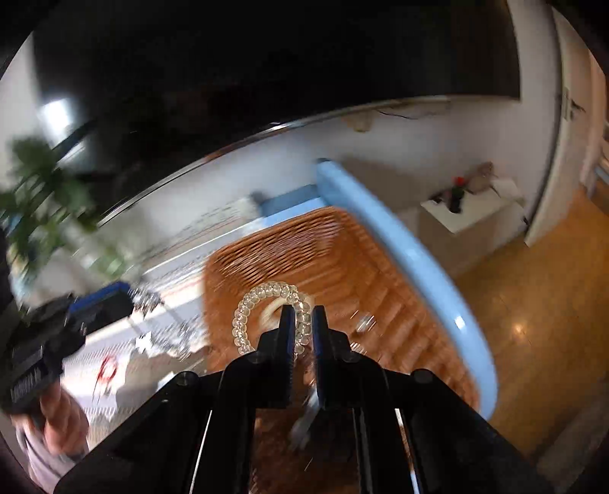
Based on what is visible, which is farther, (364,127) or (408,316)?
(364,127)

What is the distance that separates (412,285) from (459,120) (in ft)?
1.732

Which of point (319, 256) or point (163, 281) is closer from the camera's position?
point (319, 256)

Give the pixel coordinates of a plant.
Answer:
(42, 182)

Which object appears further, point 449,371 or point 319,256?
point 319,256

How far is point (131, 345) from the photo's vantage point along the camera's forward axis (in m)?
0.300

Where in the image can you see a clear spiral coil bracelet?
(243, 314)

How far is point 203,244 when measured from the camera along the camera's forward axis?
1.382ft

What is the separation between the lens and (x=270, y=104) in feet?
0.827

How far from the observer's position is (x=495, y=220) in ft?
1.859

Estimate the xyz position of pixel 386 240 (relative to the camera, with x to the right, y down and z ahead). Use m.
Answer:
(0.084, -0.013, 0.227)

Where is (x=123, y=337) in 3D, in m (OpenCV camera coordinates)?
(-0.334, 0.156, 0.316)

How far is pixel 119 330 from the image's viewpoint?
328 millimetres

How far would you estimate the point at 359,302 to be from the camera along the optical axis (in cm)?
25.6

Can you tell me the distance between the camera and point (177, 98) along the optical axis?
0.682 ft

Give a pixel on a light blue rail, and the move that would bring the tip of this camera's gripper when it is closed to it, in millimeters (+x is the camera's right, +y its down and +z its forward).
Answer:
(419, 265), offset (103, -25, 64)

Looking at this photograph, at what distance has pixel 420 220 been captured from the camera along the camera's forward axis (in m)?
0.632

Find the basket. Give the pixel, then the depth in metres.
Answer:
(343,274), 0.288 metres

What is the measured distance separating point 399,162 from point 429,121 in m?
0.131

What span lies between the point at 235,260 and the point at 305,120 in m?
0.207
